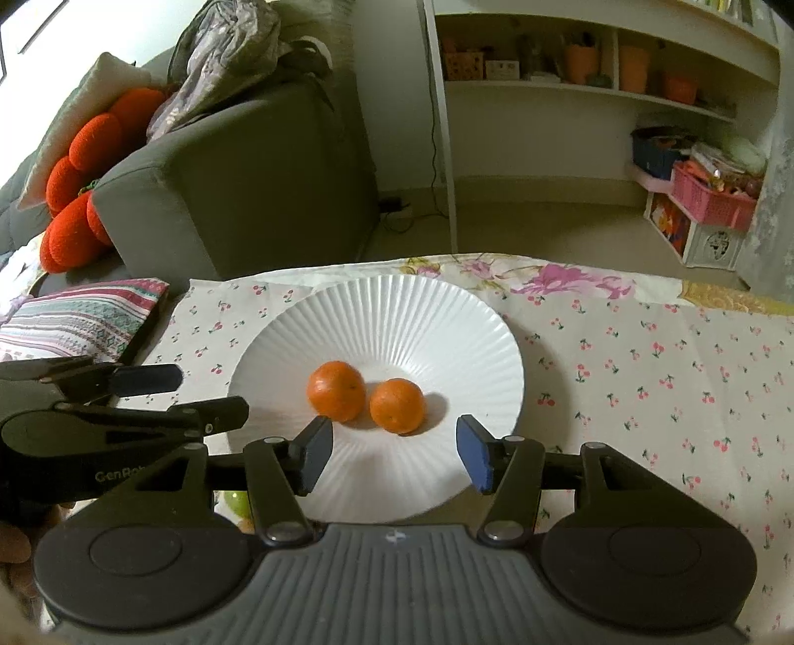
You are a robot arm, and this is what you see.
The horizontal direction the striped cushion located at (98, 321) must move in the image to reach the white ribbed plate located at (423, 330) is right.
Left/right direction to push the striped cushion located at (98, 321) to the orange fruit located at (335, 388): right.
